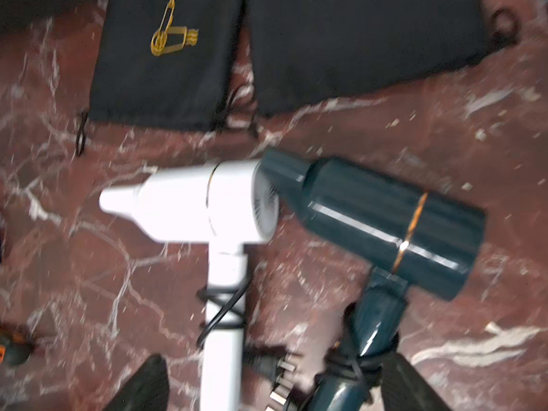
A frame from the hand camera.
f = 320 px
Quick one: lateral offset from the jaws to the white plastic hair dryer @ (200, 209)?
A) 6 cm to the left
B) 6 cm to the right
A)
Give the along-axis distance from the fingertip plane to the white plastic hair dryer @ (200, 209).
A) 17 cm
B) 8 cm
C) 4 cm
A)
